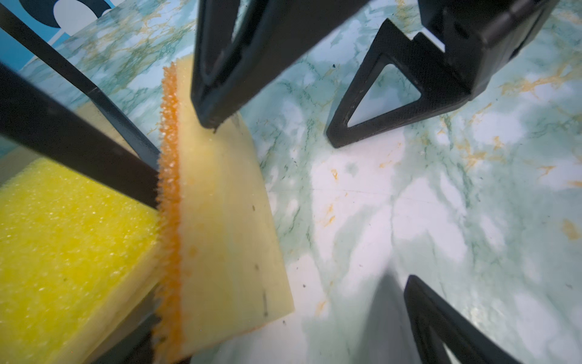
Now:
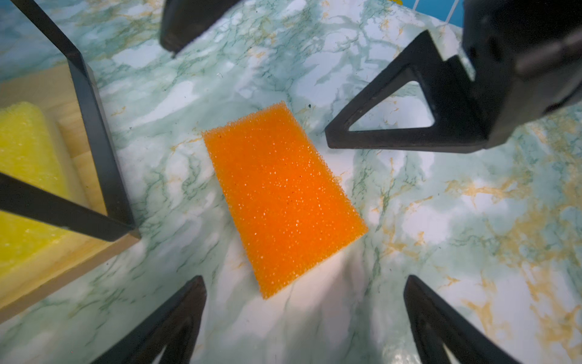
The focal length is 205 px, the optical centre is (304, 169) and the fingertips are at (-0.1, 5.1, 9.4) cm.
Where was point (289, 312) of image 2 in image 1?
[397, 245]
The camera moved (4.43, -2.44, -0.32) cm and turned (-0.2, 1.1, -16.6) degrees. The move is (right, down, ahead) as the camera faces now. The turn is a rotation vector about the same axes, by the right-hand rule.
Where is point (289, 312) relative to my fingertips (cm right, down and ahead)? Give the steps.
Match in image 1: (397, 245)
Lens distortion: small
With the camera's turn undone = (397, 245) rotated by (0.2, -1.1, 16.6) degrees = (367, 266)
Shift in x = 367 - 289 = 78 px
Pixels from centre = 367 - 304 = 63 px
Depth = (focal length · move right - pixels from centre · move ahead) / shift = (205 · 4.43 - 63 · (-0.32)) / 78 = (908.15 - (-20.16)) / 78 = 928.31 / 78 = 11.9 cm
Right of the camera ≈ -0.9 cm
Down from the camera ≈ 7.8 cm
Offset = (right, down, depth) - fingertips = (-0.9, 7.8, 11.9) - (-0.1, 5.1, 9.4) = (-0.8, 2.7, 2.5) cm
Is that point where the fingertips would close? no
